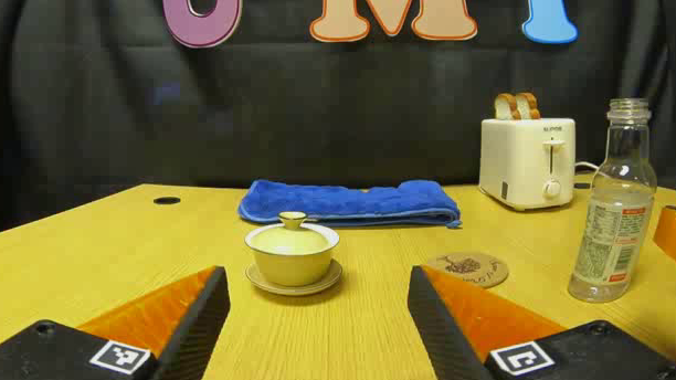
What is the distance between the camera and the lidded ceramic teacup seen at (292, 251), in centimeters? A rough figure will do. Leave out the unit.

29

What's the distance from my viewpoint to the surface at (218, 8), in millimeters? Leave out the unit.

584

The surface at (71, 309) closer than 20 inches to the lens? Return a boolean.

true

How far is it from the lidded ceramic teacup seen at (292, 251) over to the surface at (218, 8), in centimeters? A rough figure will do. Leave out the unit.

58

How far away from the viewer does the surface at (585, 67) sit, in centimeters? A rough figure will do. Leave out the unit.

61

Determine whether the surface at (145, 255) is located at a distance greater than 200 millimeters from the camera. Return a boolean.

true

